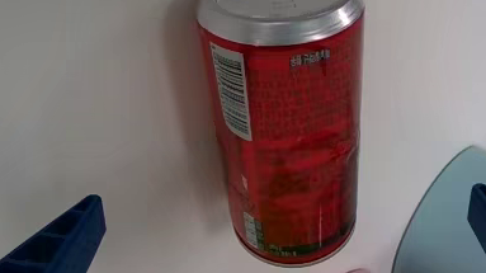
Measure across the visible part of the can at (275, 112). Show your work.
True span ≈ 4.8 cm
Endpoints: (213, 112), (358, 112)
Apparent span = 358 - 213 = 145 px
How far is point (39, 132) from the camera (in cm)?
14.2
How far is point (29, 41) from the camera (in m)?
0.13
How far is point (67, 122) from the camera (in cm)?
14.8
